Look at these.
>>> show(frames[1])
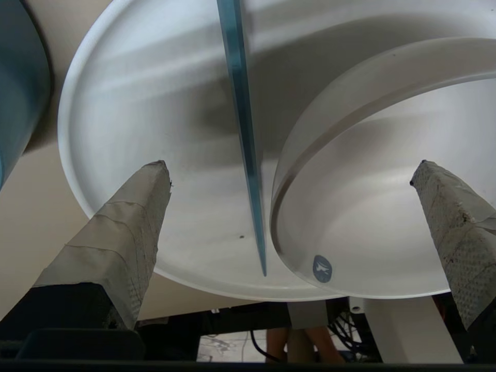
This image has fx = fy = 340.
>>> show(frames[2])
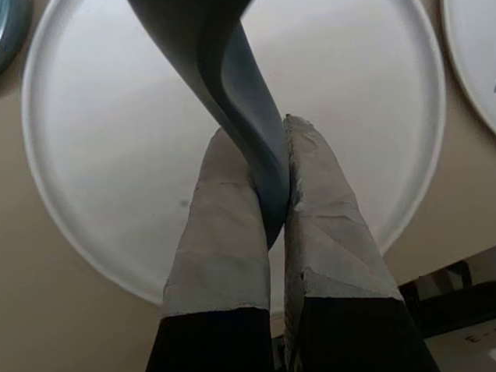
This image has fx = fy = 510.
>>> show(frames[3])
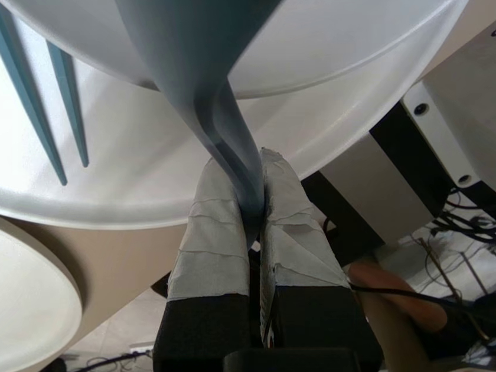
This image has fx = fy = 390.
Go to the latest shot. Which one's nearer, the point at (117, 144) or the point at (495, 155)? In the depth comparison of the point at (117, 144) and the point at (495, 155), the closer one is the point at (117, 144).
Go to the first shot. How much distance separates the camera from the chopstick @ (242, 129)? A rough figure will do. The z-distance from the camera to the chopstick @ (242, 129) is 7in.
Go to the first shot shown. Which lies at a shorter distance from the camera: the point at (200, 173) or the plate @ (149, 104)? From the camera's viewpoint, the closer of the point at (200, 173) and the plate @ (149, 104) is the plate @ (149, 104).
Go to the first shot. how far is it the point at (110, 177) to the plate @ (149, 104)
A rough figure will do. The real-world distance between the point at (110, 177) and the plate @ (149, 104) is approximately 2in.
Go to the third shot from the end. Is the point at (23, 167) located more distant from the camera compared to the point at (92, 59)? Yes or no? Yes.
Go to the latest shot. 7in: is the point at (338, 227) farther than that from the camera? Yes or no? Yes.
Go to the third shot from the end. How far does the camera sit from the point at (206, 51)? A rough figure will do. The depth of the point at (206, 51) is 5in.
